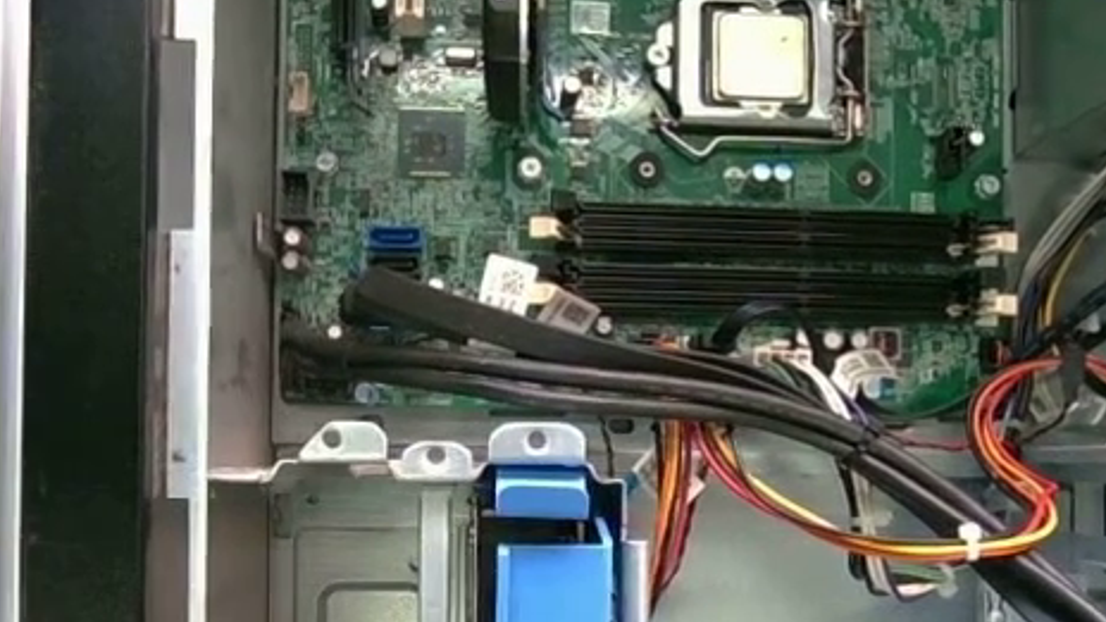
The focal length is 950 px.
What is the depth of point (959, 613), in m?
0.339
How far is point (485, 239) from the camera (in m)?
0.311
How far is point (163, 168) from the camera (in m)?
0.153
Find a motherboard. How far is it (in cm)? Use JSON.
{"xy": [642, 106], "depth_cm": 31.6}
